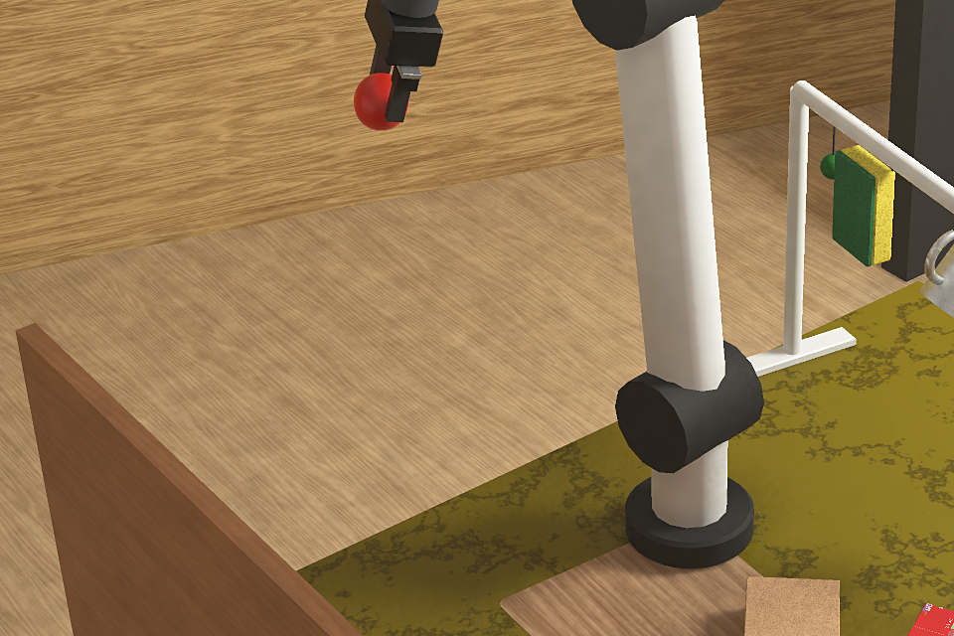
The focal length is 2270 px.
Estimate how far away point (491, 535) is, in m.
2.440
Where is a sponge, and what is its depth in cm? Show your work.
Pixel: (863, 205)
Edges: (860, 261), (865, 150)
Size in pixels = √((865 - 860)² + (261 - 150)²) = 111 px
True size ≈ 11.9 cm
Depth = focal length × true size / size in pixels = 2270 × 11.9 / 111 = 243.4 cm
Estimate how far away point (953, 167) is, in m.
4.160
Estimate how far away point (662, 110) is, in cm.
214.5
